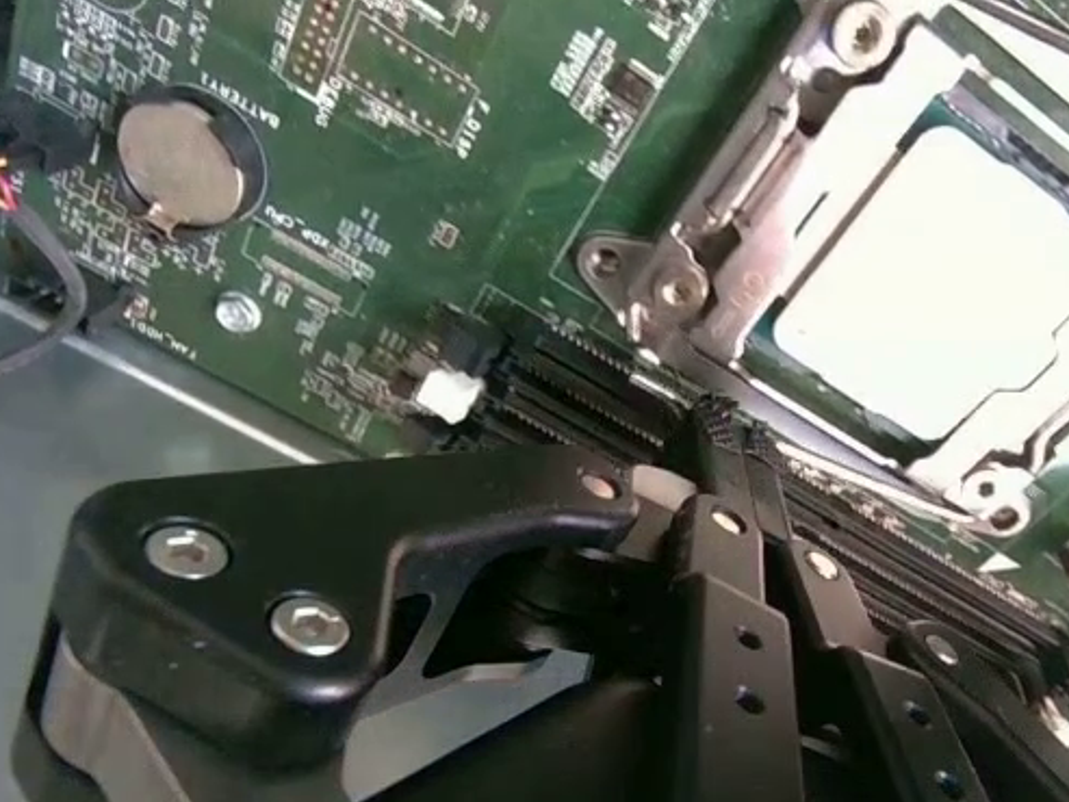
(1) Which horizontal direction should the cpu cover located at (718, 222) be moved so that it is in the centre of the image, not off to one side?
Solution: left
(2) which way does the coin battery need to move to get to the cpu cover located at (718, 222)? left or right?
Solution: right
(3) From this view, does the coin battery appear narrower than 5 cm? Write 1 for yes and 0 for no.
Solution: 1
